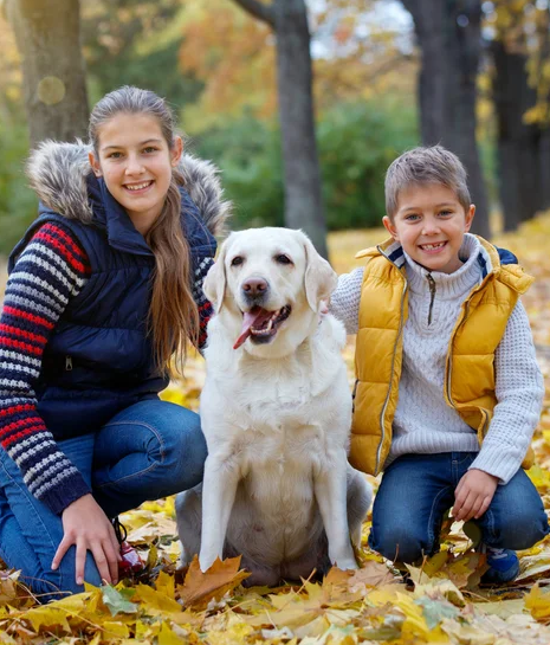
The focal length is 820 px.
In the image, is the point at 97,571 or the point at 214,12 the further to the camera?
the point at 214,12

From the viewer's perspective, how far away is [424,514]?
9.48ft

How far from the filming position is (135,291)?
313 cm

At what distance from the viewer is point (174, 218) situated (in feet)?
10.5

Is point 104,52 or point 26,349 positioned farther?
point 104,52

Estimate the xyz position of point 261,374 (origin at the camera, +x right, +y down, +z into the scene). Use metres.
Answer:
(-0.05, 0.18, 2.85)

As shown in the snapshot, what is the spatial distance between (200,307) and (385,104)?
82.8 feet

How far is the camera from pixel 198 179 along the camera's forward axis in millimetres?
3594

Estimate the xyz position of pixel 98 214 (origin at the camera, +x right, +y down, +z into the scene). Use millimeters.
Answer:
(-661, -404, 3072)

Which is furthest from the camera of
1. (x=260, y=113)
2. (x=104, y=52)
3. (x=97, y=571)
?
(x=260, y=113)

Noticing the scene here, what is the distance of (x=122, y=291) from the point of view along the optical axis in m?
3.11

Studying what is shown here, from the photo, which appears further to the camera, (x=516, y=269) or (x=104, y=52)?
(x=104, y=52)

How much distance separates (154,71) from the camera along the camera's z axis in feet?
82.8

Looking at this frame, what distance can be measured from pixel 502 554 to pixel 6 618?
65.7 inches

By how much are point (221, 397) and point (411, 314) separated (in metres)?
0.77

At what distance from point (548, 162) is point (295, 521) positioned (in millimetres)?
26277

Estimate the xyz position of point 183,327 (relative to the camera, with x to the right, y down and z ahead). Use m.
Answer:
(-0.35, 0.02, 3.19)

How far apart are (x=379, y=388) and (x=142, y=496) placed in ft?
3.27

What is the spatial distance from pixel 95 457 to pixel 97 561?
0.54m

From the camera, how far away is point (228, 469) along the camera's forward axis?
2.84m

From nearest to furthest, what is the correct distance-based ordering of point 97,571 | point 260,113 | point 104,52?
1. point 97,571
2. point 104,52
3. point 260,113

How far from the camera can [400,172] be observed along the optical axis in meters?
2.96

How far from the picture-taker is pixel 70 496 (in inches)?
111
